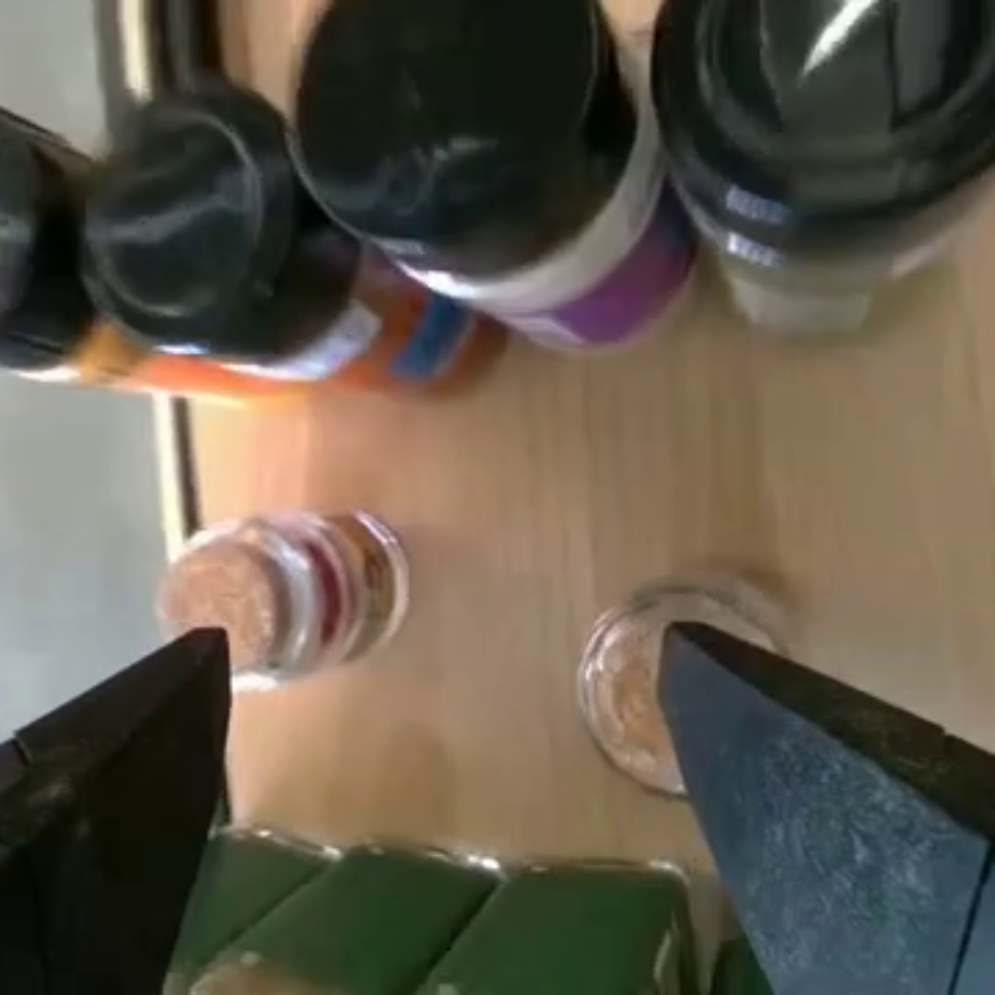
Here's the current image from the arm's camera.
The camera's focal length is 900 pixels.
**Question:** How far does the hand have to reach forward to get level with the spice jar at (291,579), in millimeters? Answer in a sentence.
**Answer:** Measured along the approach axis, the fingertips are short of the spice jar at (291,579) by 77mm.

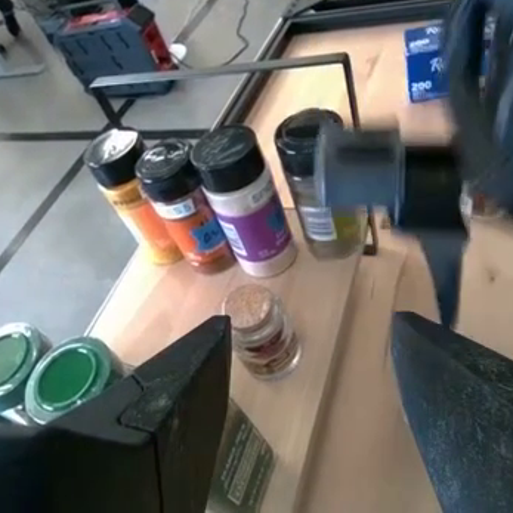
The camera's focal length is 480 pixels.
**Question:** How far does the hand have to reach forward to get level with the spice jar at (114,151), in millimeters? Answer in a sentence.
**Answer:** Measured along the approach axis, the fingertips are short of the spice jar at (114,151) by 245mm.

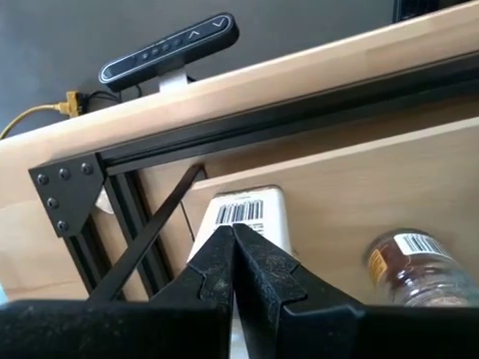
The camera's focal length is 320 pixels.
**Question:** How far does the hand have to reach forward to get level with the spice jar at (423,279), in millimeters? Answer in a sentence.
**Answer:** Measured along the approach axis, the fingertips are short of the spice jar at (423,279) by 23mm.

